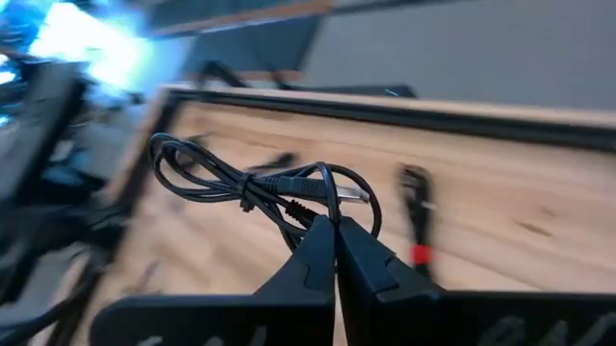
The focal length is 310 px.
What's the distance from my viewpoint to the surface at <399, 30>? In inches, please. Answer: I'd say 60.9 inches.
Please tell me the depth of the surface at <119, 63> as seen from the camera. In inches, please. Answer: Around 141.4 inches.
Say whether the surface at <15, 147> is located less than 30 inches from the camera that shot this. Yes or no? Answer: no
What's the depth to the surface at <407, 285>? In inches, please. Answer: Approximately 2.4 inches.
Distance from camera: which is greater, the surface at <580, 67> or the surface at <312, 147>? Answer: The surface at <580, 67> sits farther back.
